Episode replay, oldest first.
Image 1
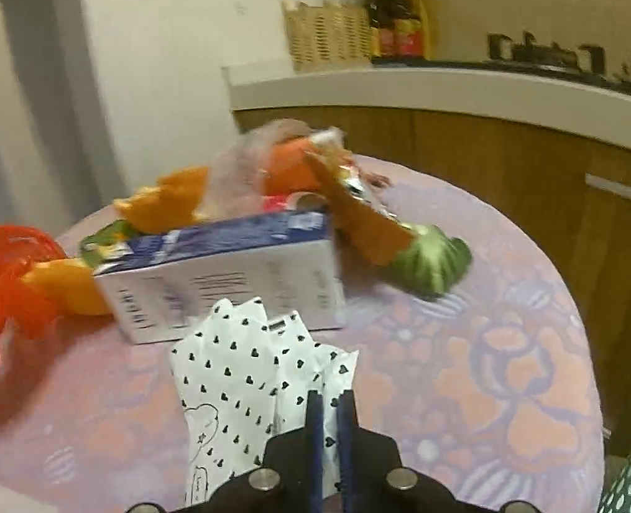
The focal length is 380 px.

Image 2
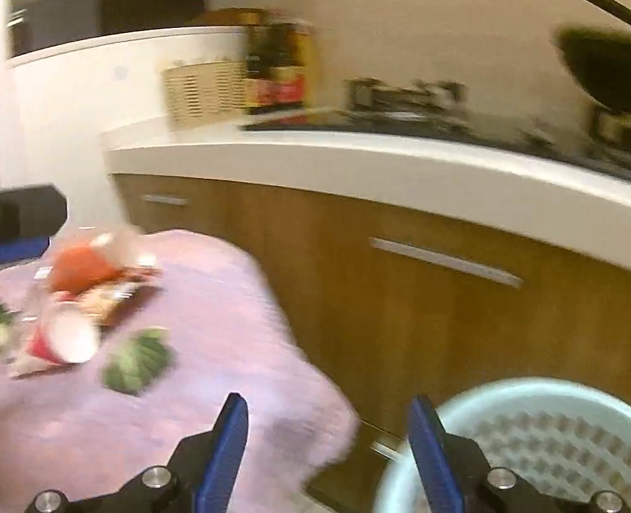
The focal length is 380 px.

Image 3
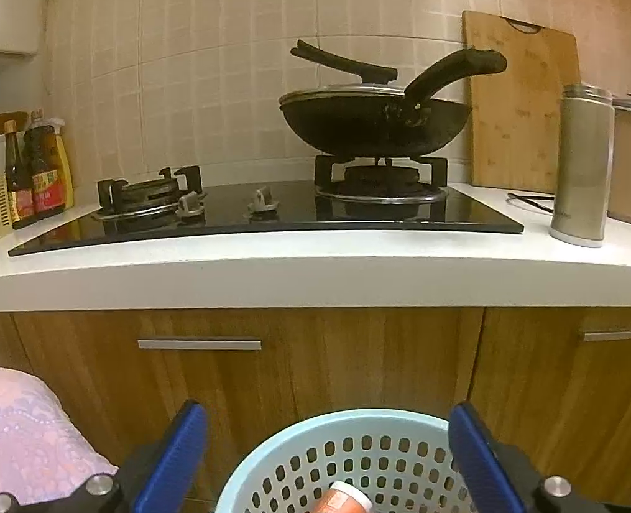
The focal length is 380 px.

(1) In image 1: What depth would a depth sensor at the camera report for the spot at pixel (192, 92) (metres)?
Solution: It's roughly 0.648 m from the lens.
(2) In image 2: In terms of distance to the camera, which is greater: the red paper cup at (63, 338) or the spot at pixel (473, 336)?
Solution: The more distant is the spot at pixel (473, 336).
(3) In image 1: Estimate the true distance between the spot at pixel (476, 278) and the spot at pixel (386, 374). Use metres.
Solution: Just about 0.092 m.
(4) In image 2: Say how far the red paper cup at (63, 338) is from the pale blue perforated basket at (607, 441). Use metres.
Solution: It comes to 0.482 m.
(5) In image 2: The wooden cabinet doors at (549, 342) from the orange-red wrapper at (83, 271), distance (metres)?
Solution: Looks like 0.459 m.
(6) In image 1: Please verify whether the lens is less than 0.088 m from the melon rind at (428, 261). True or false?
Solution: false
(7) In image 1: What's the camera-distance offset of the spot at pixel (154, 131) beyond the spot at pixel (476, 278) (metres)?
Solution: Around 0.403 m, I think.
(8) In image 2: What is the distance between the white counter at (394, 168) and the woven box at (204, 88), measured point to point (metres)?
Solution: About 0.611 m, straight-line.
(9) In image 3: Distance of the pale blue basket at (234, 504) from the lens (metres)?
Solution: It's 0.264 m away.
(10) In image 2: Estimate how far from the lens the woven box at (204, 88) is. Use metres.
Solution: Approximately 0.766 m.
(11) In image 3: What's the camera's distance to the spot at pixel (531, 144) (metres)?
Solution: About 0.773 m.
